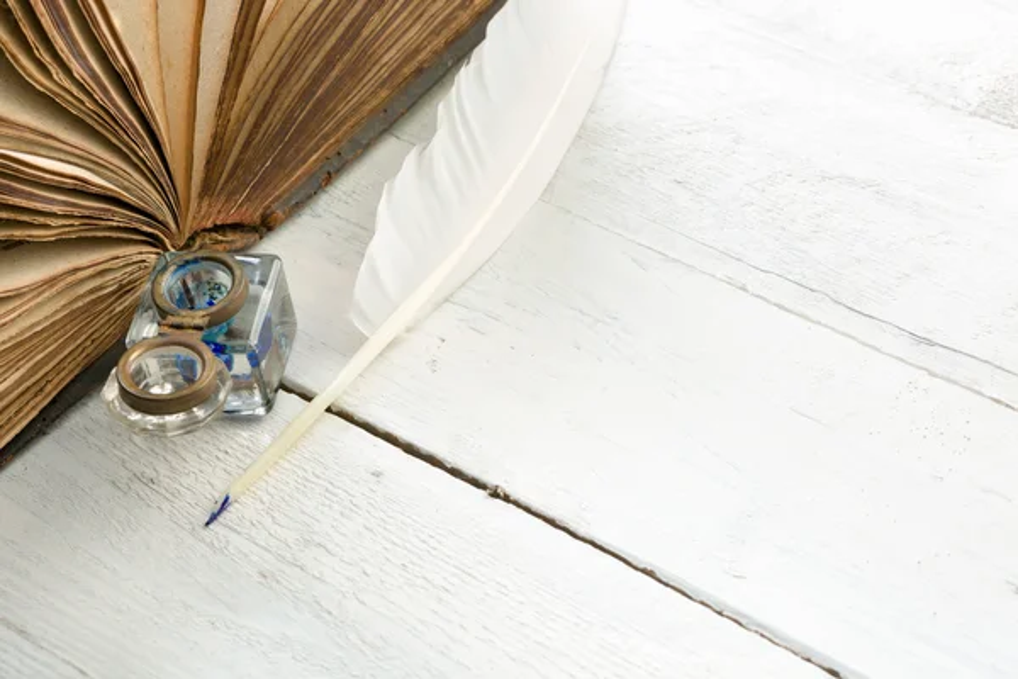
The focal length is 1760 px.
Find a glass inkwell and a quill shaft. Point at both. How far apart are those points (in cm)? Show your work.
Glass inkwell: pixel (204, 343), depth ≈ 57.7 cm
Quill shaft: pixel (372, 342), depth ≈ 62.0 cm
Gap across the image ≈ 5.2 cm
Depth gap = 62.0 − 57.7 = 4.3 cm
Total distance = √(gap across the image² + depth gap²) = √(5.2² + 4.3²) = 6.7 cm
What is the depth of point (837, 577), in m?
0.582
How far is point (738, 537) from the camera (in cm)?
59.0
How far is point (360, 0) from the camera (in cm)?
65.1
